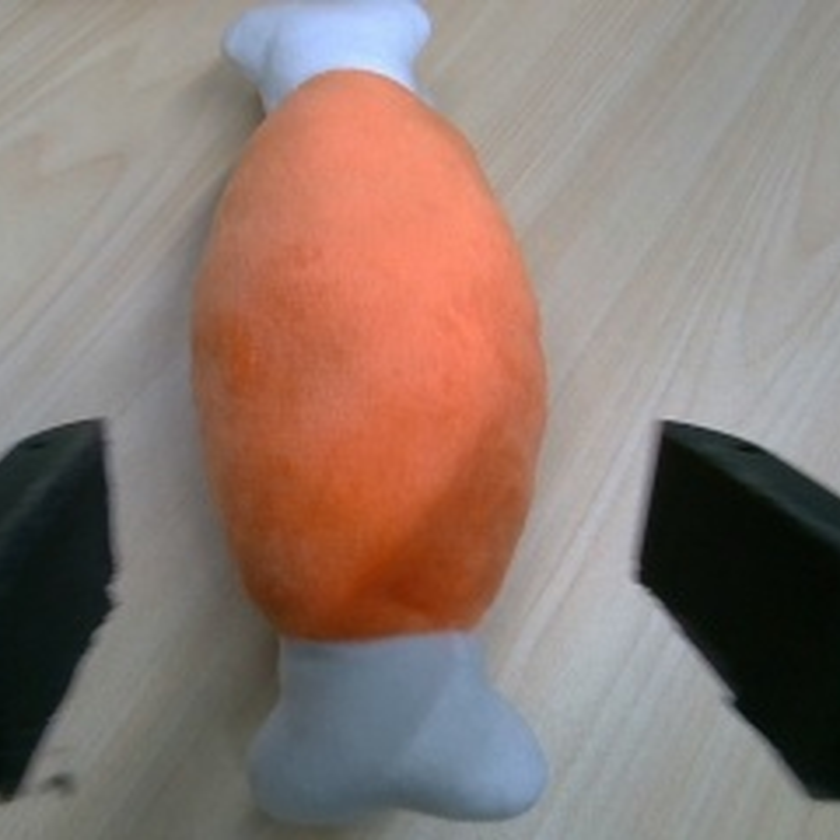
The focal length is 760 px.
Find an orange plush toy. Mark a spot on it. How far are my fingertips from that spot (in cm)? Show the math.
Where the fingertips would meet: pixel (376, 470), depth: about 11.4 cm
Orange plush toy: pixel (365, 316), depth: about 13.8 cm
Ahead = object depth - fingertip depth = 13.8 - 11.4 = 2.4 cm
Right of the fingertips: about 0.0 cm
Down from the fingertips: about -2.6 cm
Distance = sqrt(ahead^2 + right^2 + down^2) = sqrt(2.4^2 + 0.0^2 + (-2.6)^2) = 3.5 cm
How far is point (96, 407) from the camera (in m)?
0.18
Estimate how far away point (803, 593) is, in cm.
7.2
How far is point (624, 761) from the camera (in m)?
0.17
